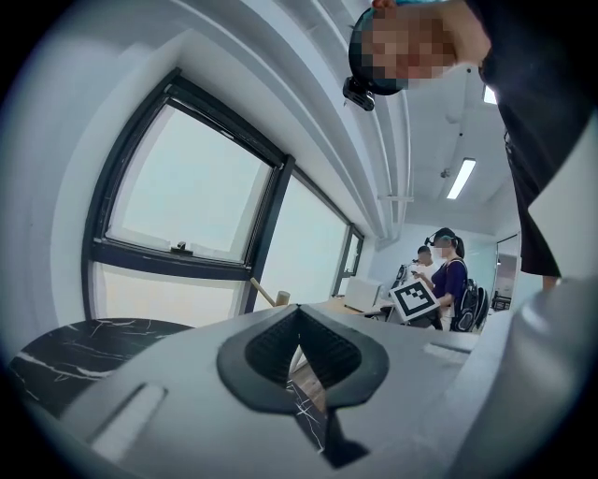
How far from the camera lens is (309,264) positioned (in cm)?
156.4

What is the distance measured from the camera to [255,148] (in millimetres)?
781

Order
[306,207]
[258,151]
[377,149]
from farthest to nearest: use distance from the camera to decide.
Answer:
[306,207] > [377,149] > [258,151]

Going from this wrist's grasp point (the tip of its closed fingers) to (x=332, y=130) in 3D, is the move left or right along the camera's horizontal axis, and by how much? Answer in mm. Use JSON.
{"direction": "right", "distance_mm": 243}

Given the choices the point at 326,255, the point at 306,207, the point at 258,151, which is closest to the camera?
the point at 258,151

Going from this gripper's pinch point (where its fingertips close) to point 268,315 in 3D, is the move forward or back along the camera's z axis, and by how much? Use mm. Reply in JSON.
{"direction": "back", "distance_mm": 24}

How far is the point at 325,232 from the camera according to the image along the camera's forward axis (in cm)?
174.1

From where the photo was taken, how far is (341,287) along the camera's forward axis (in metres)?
2.418

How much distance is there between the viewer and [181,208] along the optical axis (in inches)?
23.76

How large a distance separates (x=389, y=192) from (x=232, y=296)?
73.75 inches

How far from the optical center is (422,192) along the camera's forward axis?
9.514ft

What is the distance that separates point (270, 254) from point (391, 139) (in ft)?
4.336

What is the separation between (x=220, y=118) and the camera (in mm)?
578

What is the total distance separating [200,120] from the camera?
1.671 ft

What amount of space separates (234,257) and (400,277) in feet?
11.914

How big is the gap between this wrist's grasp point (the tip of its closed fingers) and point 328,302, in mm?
1229

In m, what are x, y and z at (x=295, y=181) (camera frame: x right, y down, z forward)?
(-0.029, -0.486, 1.205)

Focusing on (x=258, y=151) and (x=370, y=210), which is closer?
(x=258, y=151)

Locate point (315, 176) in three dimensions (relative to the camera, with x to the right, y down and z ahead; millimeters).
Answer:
(150, -542, 1226)

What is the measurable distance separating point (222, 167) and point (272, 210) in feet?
1.352

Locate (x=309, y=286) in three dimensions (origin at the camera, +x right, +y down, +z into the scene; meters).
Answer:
(0.130, 0.615, 1.636)

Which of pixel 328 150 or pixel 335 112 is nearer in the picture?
pixel 335 112

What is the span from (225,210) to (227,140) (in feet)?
1.407

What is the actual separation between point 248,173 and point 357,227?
2284 mm

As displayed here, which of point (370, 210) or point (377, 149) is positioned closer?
point (377, 149)

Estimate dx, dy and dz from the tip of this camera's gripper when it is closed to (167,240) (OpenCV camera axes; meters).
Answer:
(-0.681, -0.026, 0.460)

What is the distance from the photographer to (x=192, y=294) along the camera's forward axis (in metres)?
0.669
